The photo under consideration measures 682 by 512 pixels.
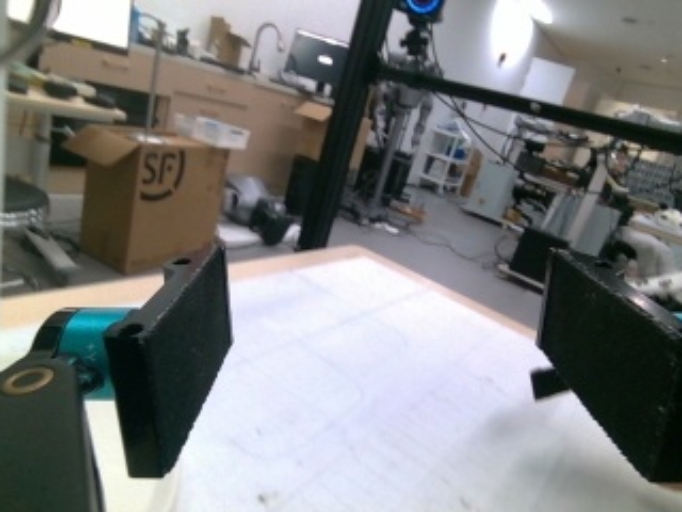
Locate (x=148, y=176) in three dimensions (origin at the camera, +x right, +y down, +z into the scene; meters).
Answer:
(-0.745, -0.309, 1.783)

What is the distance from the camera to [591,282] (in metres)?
0.09

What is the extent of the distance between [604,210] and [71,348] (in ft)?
12.33

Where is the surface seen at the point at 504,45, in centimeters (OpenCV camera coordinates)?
(194.0, -250.0, 547.8)

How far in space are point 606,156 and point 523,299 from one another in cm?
116.4

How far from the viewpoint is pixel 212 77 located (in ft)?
9.57

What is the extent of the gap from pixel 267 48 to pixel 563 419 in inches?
148.94

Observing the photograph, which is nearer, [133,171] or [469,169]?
[133,171]

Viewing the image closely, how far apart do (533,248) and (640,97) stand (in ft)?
11.97

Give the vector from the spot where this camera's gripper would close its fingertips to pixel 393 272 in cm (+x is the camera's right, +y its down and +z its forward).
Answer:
(7.7, 1.9, 65.6)

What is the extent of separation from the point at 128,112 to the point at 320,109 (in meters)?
1.31

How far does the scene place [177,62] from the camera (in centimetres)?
273.9

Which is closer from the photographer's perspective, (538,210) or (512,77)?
(538,210)

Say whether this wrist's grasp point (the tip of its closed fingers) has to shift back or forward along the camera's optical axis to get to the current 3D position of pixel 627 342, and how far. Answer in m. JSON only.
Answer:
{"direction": "back", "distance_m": 0.036}

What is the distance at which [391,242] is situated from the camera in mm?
3488

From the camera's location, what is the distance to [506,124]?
5.47 metres

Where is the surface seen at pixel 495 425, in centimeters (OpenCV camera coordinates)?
(14.5, 15.9, 43.4)

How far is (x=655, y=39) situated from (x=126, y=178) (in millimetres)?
5980

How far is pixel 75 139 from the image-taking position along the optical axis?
171.1 centimetres

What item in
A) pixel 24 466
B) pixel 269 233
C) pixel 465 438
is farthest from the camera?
pixel 269 233

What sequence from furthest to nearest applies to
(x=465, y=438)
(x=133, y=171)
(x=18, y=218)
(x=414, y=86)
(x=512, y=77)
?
(x=512, y=77) → (x=133, y=171) → (x=414, y=86) → (x=18, y=218) → (x=465, y=438)

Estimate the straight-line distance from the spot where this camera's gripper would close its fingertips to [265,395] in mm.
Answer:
296

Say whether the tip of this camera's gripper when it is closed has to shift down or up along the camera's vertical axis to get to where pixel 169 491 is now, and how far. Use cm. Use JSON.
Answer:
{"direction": "down", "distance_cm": 12.6}

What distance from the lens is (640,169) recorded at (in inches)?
130.69

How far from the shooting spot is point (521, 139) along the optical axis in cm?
522.1

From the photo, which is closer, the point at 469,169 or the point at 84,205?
the point at 84,205

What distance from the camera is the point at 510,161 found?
5221mm
